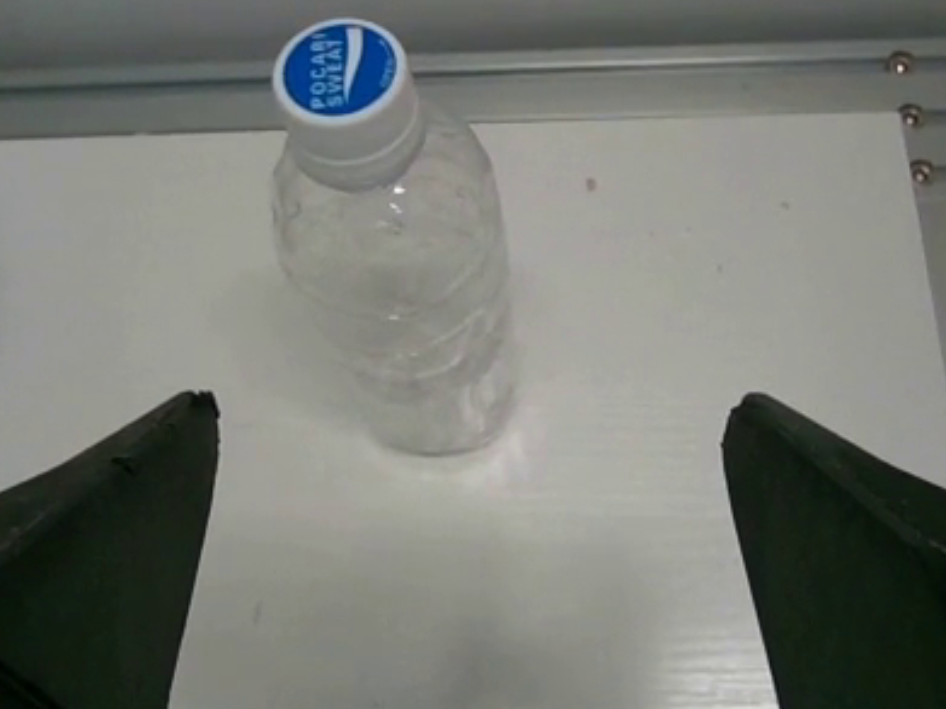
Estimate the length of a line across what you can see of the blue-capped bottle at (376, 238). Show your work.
True size ≈ 5.8 cm
Opposite edges: (280, 254), (500, 219)
Size in pixels = sqrt((500 - 280)^2 + (254 - 219)^2) = 223 px
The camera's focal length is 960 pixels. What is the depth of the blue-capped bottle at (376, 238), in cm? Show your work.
Distance = focal length * true size / size in pixels = 960 * 5.8 / 223 = 25.0 cm
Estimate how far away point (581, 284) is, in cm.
40.3
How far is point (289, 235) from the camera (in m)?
0.243
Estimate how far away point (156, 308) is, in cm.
41.5
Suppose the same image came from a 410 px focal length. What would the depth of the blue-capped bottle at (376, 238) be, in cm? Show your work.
Distance = focal length * true size / size in pixels = 410 * 5.8 / 223 = 10.7 cm
